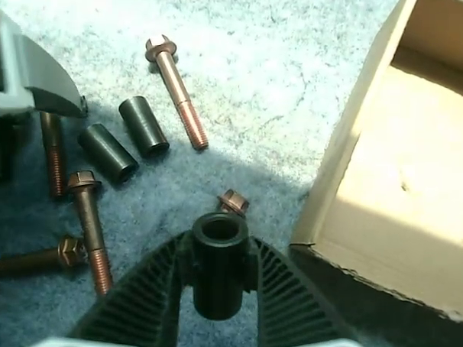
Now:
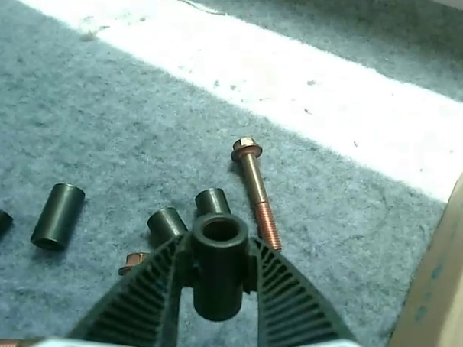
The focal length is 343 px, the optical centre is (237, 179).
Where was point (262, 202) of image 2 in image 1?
[184, 101]
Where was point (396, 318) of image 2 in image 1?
[311, 183]
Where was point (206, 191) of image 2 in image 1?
[128, 100]
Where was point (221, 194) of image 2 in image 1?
[143, 101]
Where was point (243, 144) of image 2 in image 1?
[154, 43]
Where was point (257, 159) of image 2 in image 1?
[173, 56]
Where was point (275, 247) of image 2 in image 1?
[201, 142]
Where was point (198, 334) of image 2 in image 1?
[146, 227]
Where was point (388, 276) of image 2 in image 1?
[306, 148]
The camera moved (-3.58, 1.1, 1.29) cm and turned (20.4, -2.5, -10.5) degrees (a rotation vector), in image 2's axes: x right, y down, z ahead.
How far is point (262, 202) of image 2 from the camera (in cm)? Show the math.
In image 1: (184, 101)
Lens distortion: small
With the camera's turn undone = (184, 101) rotated by (-20.4, 2.5, 10.5) degrees = (204, 217)
Disparity in x = 204 - 262 = -58 px
Pixels from centre = 204 - 237 = -33 px
Depth = (focal length * move right - pixels from centre * move ahead) / disparity = (343 * (-3.58) - (-33) * 1.29) / (-58) = (-1227.94 - (-42.57)) / (-58) = -1185.37 / (-58) = 20.4 cm
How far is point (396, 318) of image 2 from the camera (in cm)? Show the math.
In image 1: (311, 183)
Lens distortion: small
With the camera's turn undone = (311, 183) rotated by (-20.4, 2.5, 10.5) degrees = (319, 328)
Disparity in x = 319 - 396 = -77 px
Pixels from centre = 319 - 237 = 82 px
Depth = (focal length * move right - pixels from centre * move ahead) / disparity = (343 * (-3.58) - 82 * 1.29) / (-77) = (-1227.94 - 105.78) / (-77) = -1333.72 / (-77) = 17.3 cm
